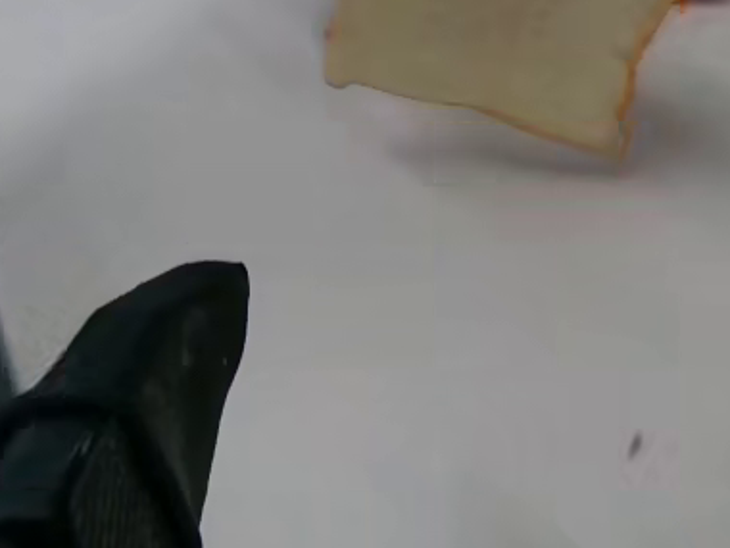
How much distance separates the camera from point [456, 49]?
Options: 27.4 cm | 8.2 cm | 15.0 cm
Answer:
27.4 cm
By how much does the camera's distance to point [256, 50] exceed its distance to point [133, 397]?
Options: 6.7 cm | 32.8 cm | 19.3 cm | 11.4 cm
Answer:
32.8 cm
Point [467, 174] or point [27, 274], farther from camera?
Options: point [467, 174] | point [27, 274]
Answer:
point [27, 274]
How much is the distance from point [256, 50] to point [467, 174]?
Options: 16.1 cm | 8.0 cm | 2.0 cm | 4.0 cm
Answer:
16.1 cm
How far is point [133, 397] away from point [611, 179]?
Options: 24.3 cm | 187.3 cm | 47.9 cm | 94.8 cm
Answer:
24.3 cm
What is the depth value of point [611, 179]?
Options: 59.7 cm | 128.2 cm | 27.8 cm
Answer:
27.8 cm
